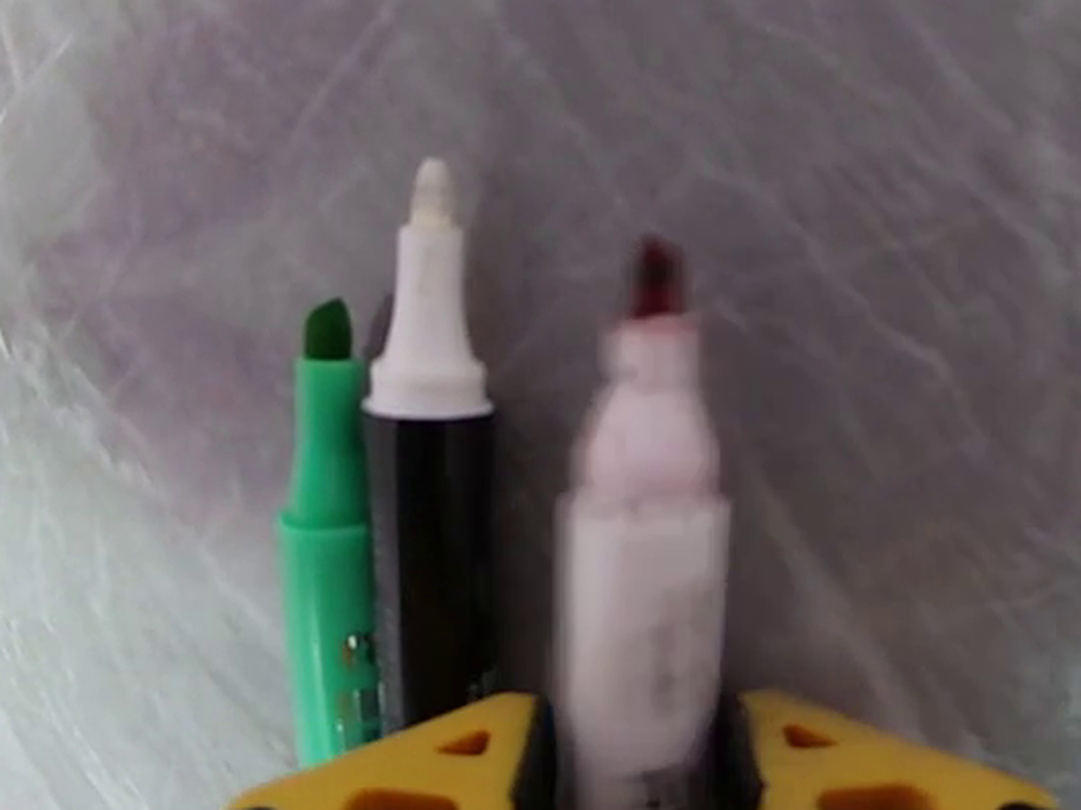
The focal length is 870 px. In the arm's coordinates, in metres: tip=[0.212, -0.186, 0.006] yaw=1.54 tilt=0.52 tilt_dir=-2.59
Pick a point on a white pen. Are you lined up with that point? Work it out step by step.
White pen: at (643, 558)
Where the gripper would land: (665, 723)
Gap right in the picture ≈ 0.000 m
Gap up in the picture ≈ 0.025 m
Picture right, in the arm's axes = (cos(yaw), sin(yaw)) = (cos(1.54), sin(1.54)) = (0.031, 1.000)
Picture up, in the arm's axes = (-sin(yaw), cos(yaw)) = (-1.000, 0.031)
Move = gap right * picture right + gap up * picture up = 0.000 * (0.031, 1.000) + 0.025 * (-1.000, 0.031) = (-0.025, 0.001) m
New position = tip + move = (0.212, -0.186) + (-0.025, 0.001) = (0.187, -0.185) m
Distance to move = sqrt((-0.025)^2 + 0.001^2) = 0.025 m
Lined up (within 0.02 m)? 0.025 >= 0.02, so no
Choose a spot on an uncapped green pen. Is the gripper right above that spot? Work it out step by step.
Uncapped green pen: at (325, 538)
Where the gripper would land: (665, 723)
Gap right in the picture ≈ -0.040 m
Gap up in the picture ≈ 0.021 m
Picture right, in the arm's axes = (cos(yaw), sin(yaw)) = (cos(1.54), sin(1.54)) = (0.031, 1.000)
Picture up, in the arm's axes = (-sin(yaw), cos(yaw)) = (-1.000, 0.031)
Move = gap right * picture right + gap up * picture up = -0.040 * (0.031, 1.000) + 0.021 * (-1.000, 0.031) = (-0.022, -0.039) m
New position = tip + move = (0.212, -0.186) + (-0.022, -0.039) = (0.190, -0.225) m
Distance to move = sqrt((-0.022)^2 + (-0.039)^2) = 0.045 m
Lined up (within 0.02 m)? 0.045 >= 0.02, so no
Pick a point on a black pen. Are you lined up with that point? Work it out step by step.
Black pen: at (433, 476)
Where the gripper would land: (665, 723)
Gap right in the picture ≈ -0.024 m
Gap up in the picture ≈ 0.030 m
Picture right, in the arm's axes = (cos(yaw), sin(yaw)) = (cos(1.54), sin(1.54)) = (0.031, 1.000)
Picture up, in the arm's axes = (-sin(yaw), cos(yaw)) = (-1.000, 0.031)
Move = gap right * picture right + gap up * picture up = -0.024 * (0.031, 1.000) + 0.030 * (-1.000, 0.031) = (-0.031, -0.023) m
New position = tip + move = (0.212, -0.186) + (-0.031, -0.023) = (0.181, -0.209) m
Distance to move = sqrt((-0.031)^2 + (-0.023)^2) = 0.039 m
Lined up (within 0.02 m)? 0.039 >= 0.02, so no
